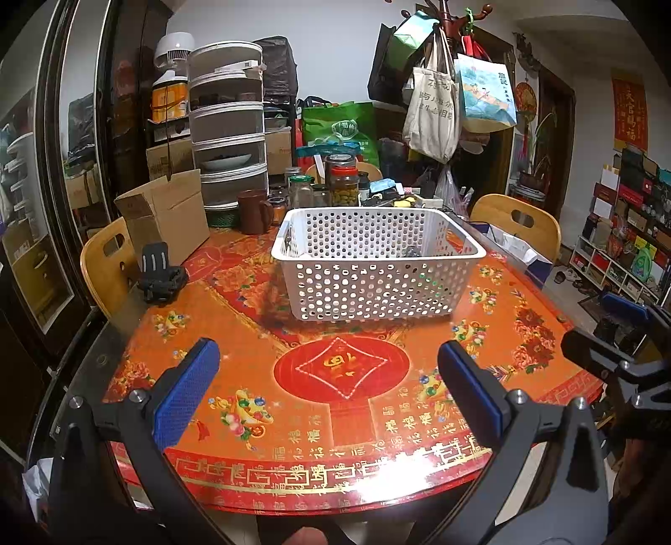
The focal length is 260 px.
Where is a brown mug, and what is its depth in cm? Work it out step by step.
Position in the image: (251, 211)
Edges: (239, 213), (272, 210)
Size in the image = √((272 - 239)² + (213 - 210)²) = 33 px
Physical size ≈ 9.1 cm
Distance from the camera = focal length · physical size / size in the image = 260 · 9.1 / 33 = 71.7 cm
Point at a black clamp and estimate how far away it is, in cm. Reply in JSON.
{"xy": [161, 277], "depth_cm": 41.7}
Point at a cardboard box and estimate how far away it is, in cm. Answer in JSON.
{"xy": [168, 213], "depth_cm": 48.3}
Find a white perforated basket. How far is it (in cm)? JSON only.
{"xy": [377, 277], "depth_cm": 32.9}
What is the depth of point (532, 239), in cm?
69.1
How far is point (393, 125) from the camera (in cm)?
136.7
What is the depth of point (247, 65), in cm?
52.7
